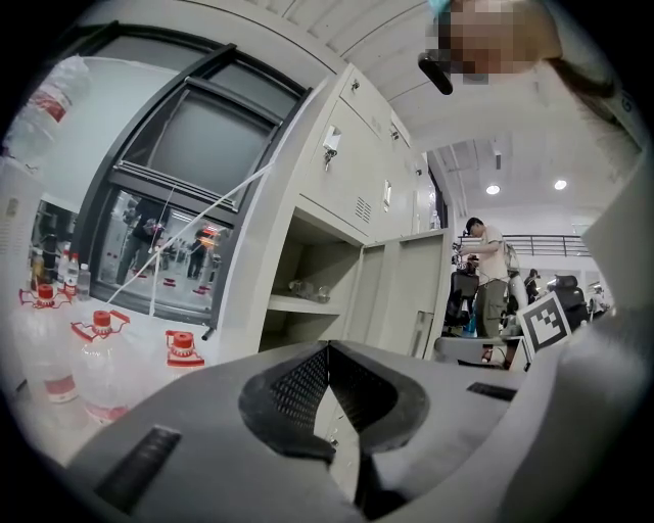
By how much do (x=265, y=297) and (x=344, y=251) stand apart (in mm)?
331

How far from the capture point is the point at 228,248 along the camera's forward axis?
809 millimetres

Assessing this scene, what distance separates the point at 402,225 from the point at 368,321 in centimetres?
45.3

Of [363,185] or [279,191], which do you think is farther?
[363,185]

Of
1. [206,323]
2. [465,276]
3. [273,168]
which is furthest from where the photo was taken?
[465,276]

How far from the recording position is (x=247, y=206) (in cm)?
85.4

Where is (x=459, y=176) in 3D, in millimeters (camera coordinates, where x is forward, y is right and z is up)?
(3751, 4348, 2793)

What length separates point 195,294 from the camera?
755 mm

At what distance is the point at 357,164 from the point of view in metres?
0.433

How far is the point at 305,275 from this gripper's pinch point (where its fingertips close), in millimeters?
585

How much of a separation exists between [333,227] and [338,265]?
0.190 m

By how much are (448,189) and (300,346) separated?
20.949ft

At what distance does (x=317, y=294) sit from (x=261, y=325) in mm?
247

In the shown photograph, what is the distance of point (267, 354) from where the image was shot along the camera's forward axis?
0.082 metres

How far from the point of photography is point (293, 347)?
0.096m

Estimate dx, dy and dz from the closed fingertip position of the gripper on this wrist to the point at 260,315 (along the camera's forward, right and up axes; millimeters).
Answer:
(156, -133, -48)

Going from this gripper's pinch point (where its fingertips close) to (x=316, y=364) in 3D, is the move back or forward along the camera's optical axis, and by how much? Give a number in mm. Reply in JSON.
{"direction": "back", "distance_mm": 23}

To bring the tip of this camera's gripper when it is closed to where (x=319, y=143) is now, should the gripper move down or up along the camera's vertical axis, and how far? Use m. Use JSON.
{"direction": "up", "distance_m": 0.357}

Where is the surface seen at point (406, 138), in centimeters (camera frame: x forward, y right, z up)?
(72.4, 47.9, 74.2)

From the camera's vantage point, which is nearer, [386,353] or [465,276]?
[386,353]

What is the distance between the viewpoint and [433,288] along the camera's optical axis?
262 millimetres

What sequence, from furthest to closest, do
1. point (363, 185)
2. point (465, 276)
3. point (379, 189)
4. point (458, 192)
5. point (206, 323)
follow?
point (458, 192)
point (465, 276)
point (206, 323)
point (379, 189)
point (363, 185)

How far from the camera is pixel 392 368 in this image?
6.4cm

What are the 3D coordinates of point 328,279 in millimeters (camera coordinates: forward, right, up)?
(561, 6, -68)

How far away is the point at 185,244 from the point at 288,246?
2.108 ft

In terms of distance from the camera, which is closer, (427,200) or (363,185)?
(363,185)

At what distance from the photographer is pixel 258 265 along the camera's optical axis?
0.292 meters
